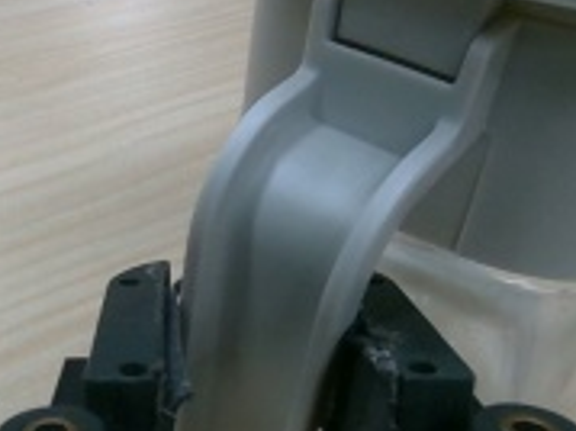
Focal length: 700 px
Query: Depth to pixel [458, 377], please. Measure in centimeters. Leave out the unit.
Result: 7.6
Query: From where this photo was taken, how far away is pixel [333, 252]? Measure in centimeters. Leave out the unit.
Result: 8.2
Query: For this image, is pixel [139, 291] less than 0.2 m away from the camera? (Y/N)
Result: Y
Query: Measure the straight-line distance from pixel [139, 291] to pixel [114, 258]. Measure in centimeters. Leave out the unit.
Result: 10.7
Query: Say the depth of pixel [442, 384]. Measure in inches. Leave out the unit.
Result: 3.0
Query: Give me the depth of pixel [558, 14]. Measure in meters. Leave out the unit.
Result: 0.078
